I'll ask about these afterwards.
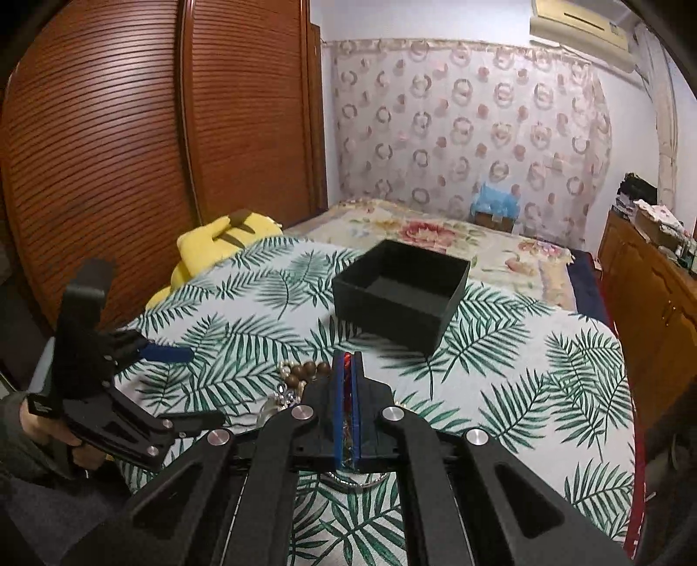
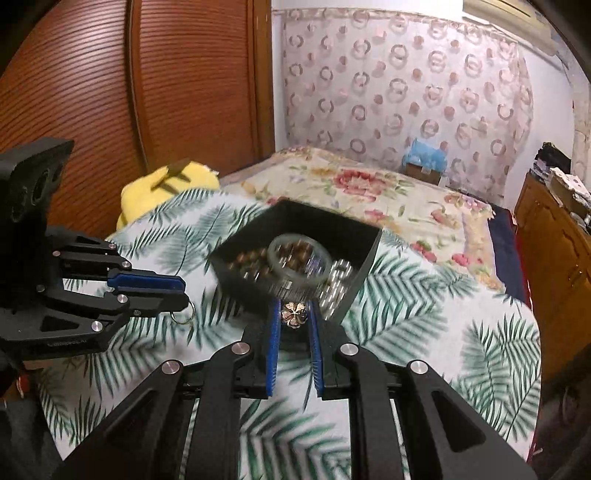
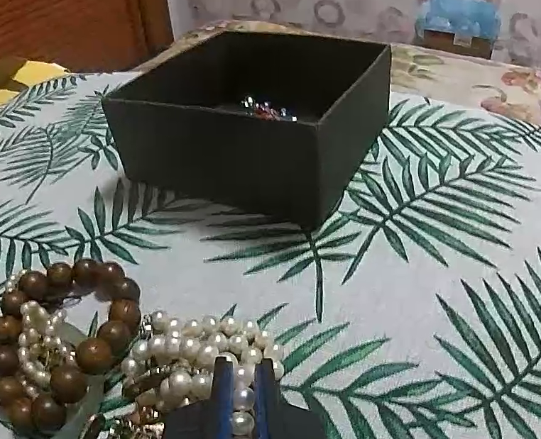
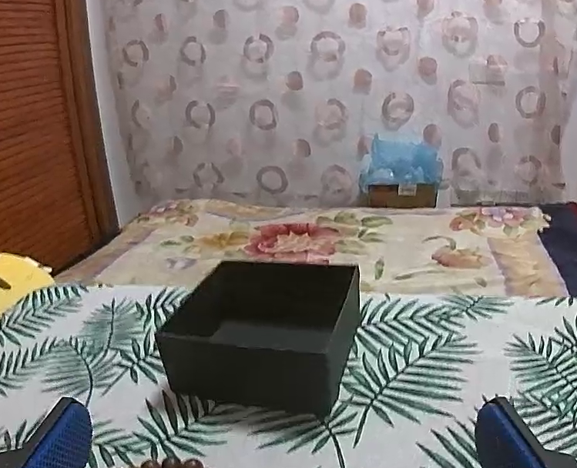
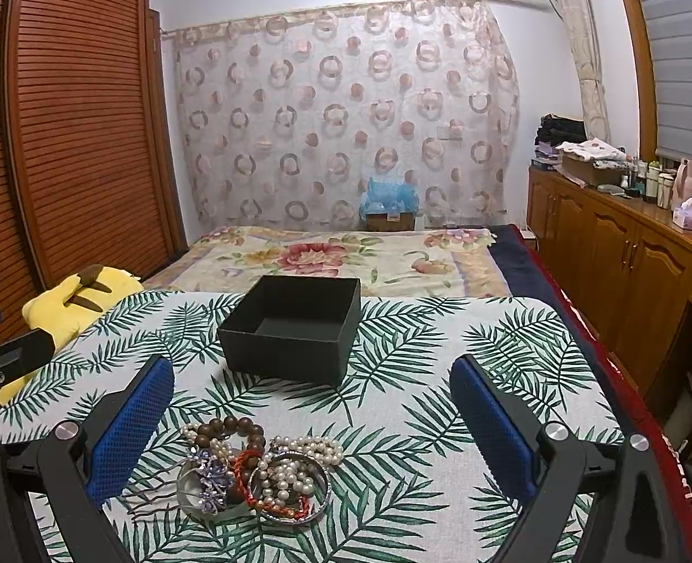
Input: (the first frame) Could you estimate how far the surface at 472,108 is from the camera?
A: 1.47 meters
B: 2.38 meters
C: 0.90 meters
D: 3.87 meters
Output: A: 1.47 meters
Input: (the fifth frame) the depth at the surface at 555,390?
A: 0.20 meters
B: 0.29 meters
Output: B: 0.29 meters
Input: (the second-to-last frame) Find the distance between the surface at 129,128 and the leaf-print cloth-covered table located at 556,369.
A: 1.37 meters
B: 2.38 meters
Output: B: 2.38 meters
